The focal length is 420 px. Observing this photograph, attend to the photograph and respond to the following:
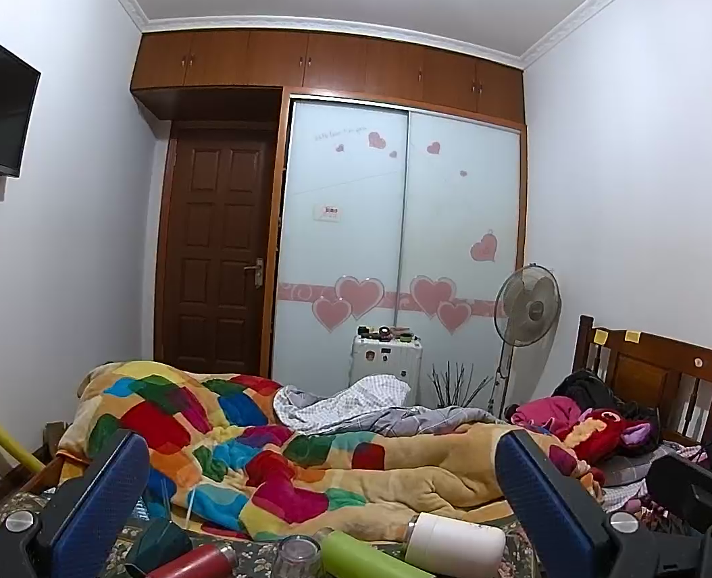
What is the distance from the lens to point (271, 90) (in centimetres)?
232.4

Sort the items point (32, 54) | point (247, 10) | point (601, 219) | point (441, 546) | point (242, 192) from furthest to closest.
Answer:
point (242, 192) > point (247, 10) > point (601, 219) > point (32, 54) > point (441, 546)

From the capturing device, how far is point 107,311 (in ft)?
7.33

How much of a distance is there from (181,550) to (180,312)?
2.71 meters

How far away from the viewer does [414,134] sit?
2.42 m

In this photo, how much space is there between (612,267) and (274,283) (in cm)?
179.1

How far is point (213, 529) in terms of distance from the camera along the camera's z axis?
678 mm

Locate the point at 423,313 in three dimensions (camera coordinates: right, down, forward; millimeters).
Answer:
(408, 145, 2471)

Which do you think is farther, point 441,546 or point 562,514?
point 441,546

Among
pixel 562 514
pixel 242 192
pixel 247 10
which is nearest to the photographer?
pixel 562 514

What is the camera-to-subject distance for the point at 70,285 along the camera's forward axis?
1.77 m

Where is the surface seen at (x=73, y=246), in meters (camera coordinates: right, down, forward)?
(-1.443, -0.242, 1.773)

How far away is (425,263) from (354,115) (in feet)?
3.28

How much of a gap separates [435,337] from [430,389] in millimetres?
319

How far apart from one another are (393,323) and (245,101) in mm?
1728

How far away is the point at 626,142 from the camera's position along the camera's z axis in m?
1.50

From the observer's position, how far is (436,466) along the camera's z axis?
35.88 inches

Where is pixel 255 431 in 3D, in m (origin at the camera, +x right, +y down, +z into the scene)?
(-0.274, 0.391, 1.069)

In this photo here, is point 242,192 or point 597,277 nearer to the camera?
point 597,277

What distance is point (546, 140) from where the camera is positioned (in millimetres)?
2237

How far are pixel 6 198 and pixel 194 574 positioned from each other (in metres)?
1.57

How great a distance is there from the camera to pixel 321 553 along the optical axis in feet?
1.53

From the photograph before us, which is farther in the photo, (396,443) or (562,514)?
(396,443)
